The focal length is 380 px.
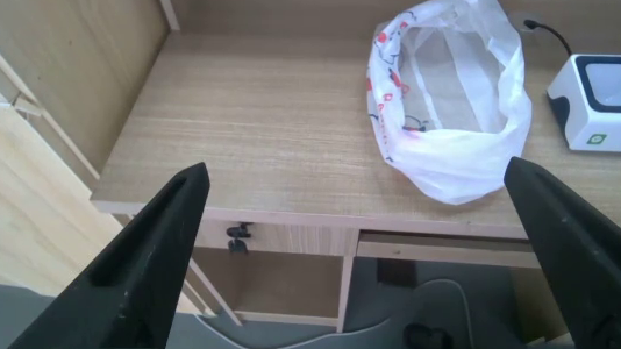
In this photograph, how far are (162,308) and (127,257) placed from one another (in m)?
0.015

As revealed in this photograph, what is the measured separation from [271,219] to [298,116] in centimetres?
15.2

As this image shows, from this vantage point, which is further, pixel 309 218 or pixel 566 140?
pixel 566 140

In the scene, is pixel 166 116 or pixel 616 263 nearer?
pixel 616 263

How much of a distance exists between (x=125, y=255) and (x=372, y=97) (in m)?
0.417

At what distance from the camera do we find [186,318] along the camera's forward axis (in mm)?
1057

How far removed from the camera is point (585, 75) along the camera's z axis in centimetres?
47.4

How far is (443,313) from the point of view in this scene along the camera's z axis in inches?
40.73

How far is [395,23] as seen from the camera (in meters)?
0.545

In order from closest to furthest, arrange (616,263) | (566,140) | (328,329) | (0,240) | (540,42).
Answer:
(616,263) → (566,140) → (540,42) → (0,240) → (328,329)

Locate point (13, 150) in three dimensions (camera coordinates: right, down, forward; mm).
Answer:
(-343, -27, 453)

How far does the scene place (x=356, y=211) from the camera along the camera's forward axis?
17.09 inches

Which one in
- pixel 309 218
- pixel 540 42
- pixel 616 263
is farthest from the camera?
pixel 540 42

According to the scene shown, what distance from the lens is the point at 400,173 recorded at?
464mm

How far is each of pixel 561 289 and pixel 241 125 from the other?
45.3 cm

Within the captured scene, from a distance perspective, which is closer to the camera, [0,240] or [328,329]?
[0,240]

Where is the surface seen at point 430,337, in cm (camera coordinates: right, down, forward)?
(31.7, 43.0, 98.5)

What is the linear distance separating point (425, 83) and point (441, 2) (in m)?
0.119

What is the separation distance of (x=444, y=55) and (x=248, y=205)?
38.0 centimetres

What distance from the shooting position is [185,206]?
0.358 ft

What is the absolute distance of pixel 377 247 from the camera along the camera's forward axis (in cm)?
53.1

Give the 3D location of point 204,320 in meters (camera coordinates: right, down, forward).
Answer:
(-0.291, 0.403, 1.051)

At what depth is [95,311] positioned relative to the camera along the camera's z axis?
74mm
